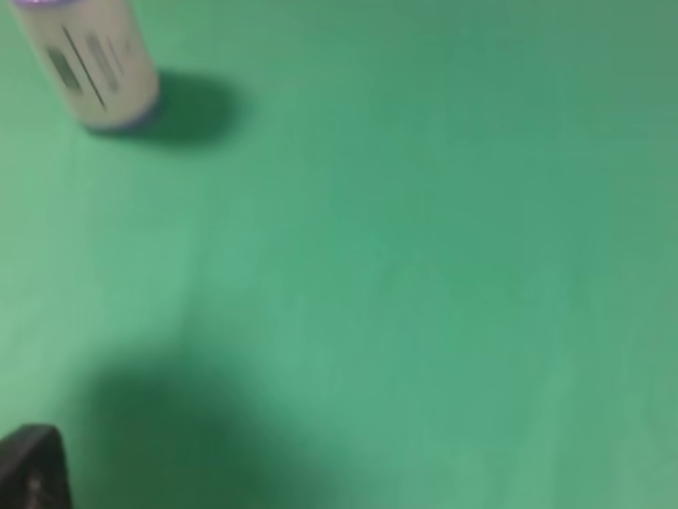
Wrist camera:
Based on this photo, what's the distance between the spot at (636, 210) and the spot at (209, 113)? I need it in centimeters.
29.1

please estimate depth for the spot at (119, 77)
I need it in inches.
21.4

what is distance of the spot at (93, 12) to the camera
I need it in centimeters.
50.2

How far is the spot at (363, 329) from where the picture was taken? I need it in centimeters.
47.9

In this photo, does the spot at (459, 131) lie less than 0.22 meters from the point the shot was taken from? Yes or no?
No.

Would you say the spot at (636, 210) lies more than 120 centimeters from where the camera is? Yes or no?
No.

